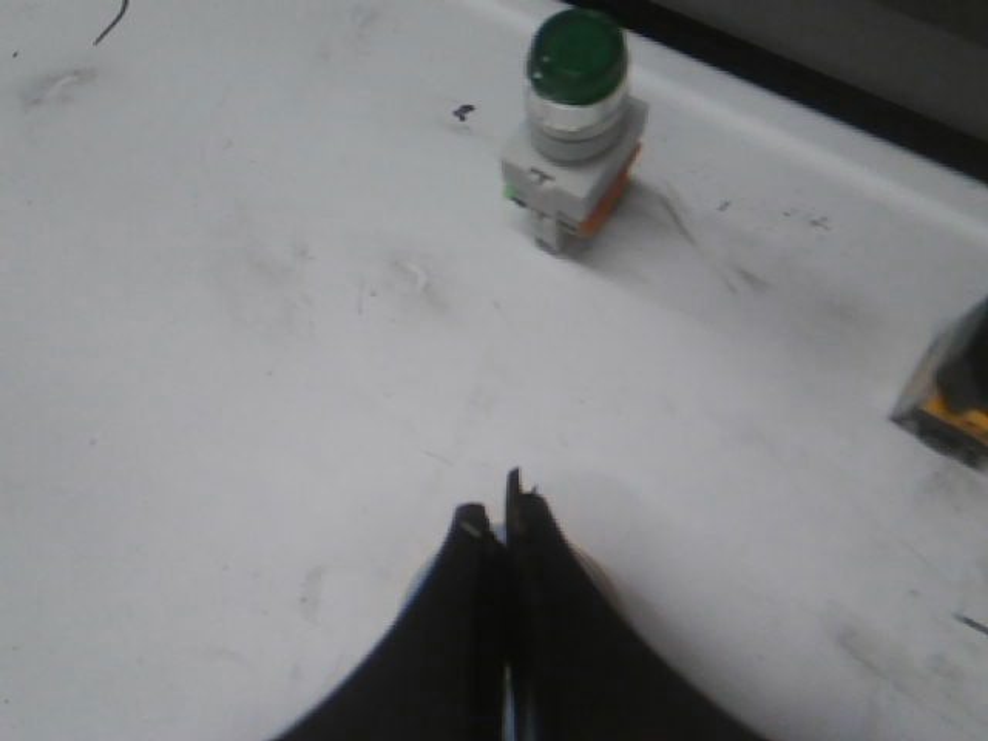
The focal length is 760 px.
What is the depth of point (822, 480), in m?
0.229
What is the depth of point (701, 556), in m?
0.225
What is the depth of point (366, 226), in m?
0.271
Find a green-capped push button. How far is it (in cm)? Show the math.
Position in the image: (578, 57)
Edges: (530, 57), (627, 57)
Apparent size = 627 - 530 = 97 px
Physical size ~ 2.4 cm
Depth = focal length * physical size / apparent size = 760 * 2.4 / 97 = 18.8 cm
